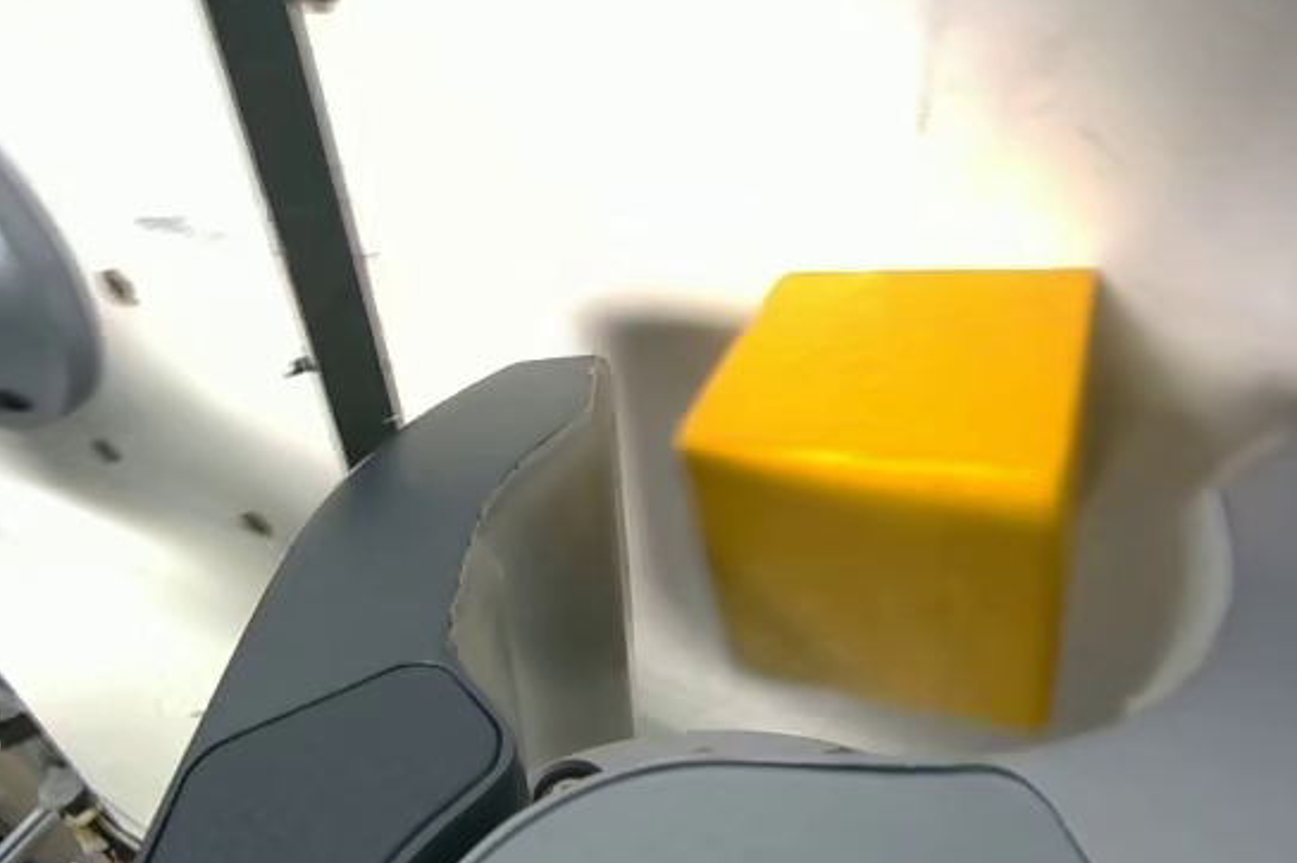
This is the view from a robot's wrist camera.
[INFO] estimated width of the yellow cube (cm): 3.9
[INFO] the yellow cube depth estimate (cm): 9.6
